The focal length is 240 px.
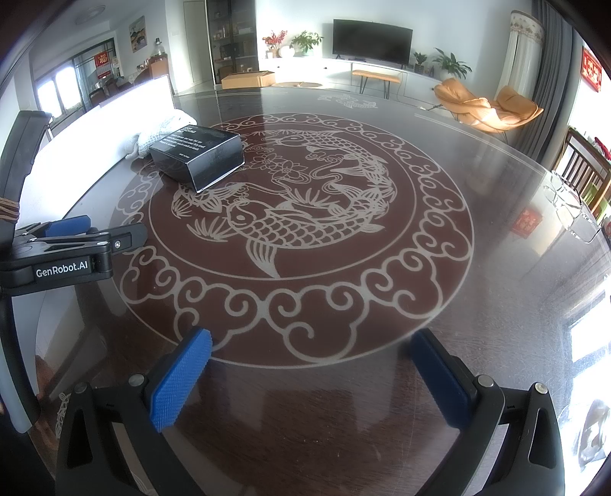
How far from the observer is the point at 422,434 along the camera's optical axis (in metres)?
0.082

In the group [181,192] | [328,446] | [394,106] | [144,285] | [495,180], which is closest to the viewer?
[328,446]

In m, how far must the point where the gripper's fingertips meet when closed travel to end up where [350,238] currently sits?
0.063

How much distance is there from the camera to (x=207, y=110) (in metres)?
0.356

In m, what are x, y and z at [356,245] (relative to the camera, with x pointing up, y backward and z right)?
(0.011, -0.151, 0.030)

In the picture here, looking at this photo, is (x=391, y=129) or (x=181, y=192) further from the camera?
(x=391, y=129)

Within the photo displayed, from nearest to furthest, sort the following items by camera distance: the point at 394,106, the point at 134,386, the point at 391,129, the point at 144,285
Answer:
the point at 134,386 → the point at 144,285 → the point at 391,129 → the point at 394,106

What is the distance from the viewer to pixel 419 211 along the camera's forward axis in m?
0.174

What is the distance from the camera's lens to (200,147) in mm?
173

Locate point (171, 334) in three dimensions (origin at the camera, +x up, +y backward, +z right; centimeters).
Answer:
(-4.1, -11.3, -8.0)

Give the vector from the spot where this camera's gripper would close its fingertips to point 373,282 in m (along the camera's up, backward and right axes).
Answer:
(0.024, -0.005, 0.036)

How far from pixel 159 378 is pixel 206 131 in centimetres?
22.4

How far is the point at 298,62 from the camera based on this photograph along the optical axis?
203.2cm

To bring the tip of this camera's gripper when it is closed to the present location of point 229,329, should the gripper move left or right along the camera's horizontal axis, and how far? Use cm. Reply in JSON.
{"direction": "left", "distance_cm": 4.4}

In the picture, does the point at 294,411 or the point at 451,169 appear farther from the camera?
the point at 451,169

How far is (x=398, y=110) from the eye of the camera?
347 mm

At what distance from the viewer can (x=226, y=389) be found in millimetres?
98

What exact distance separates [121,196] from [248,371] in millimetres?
244

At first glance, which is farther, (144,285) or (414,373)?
(144,285)

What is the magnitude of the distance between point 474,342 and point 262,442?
0.418ft

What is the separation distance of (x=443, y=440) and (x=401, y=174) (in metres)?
0.219

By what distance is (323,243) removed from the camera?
15.2 cm

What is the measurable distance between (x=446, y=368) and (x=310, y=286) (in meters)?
0.085

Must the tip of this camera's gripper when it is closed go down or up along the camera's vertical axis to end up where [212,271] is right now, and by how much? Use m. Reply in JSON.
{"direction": "up", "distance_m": 0.030}

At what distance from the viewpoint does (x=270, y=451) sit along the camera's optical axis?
80 mm

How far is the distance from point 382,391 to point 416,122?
1.300 feet

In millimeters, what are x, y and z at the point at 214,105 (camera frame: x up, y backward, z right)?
(320, -373, -195)
